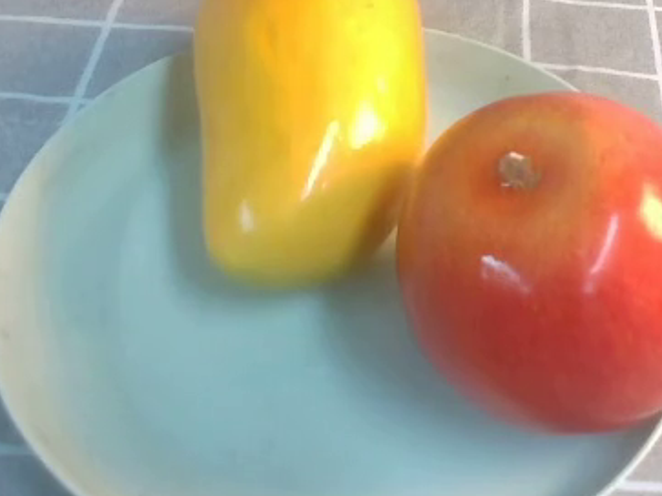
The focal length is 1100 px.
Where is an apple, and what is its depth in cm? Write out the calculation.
Pixel: (562, 258)
Opposite edges: (563, 93), (563, 431)
Apparent size = 431 - 93 = 338 px
Actual size ≈ 7.9 cm
Depth = focal length × actual size / apparent size = 1100 × 7.9 / 338 = 25.7 cm
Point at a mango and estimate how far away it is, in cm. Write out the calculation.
Pixel: (310, 101)
Opposite edges: (200, 108), (427, 91)
Apparent size = √((427 - 200)² + (108 - 91)²) = 228 px
Actual size ≈ 6.3 cm
Depth = focal length × actual size / apparent size = 1100 × 6.3 / 228 = 30.4 cm
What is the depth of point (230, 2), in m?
0.305
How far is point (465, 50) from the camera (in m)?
0.362
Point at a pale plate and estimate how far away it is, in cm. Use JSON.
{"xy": [126, 392], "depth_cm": 27.5}
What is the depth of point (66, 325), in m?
0.283
